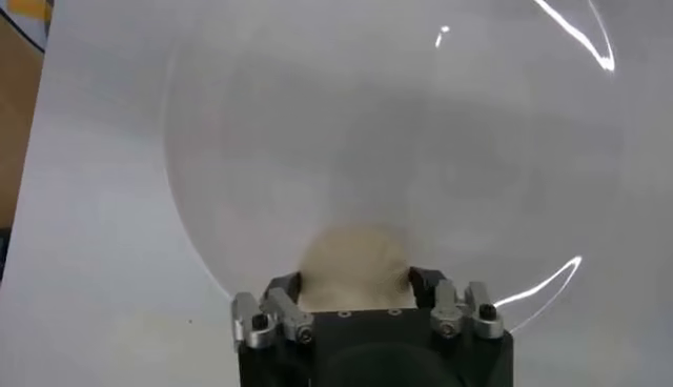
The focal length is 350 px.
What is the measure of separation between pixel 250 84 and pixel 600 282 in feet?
0.98

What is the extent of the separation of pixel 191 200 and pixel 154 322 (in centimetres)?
9.5

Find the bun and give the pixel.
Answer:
(355, 266)

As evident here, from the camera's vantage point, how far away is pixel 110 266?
0.25 meters

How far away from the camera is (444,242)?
0.25m

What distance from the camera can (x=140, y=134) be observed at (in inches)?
9.82

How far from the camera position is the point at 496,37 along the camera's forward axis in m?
0.25

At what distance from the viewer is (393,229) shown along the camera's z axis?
0.827 feet

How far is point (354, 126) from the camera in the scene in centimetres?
25.0

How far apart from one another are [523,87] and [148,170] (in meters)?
0.28

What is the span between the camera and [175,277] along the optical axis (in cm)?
25.2

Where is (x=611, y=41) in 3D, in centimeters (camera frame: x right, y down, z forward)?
(20.3, -11.8, 25.5)

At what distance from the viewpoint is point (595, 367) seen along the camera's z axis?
0.26 m

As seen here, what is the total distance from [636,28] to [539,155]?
122 mm

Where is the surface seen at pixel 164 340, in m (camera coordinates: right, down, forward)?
(-0.129, 0.103, 0.254)
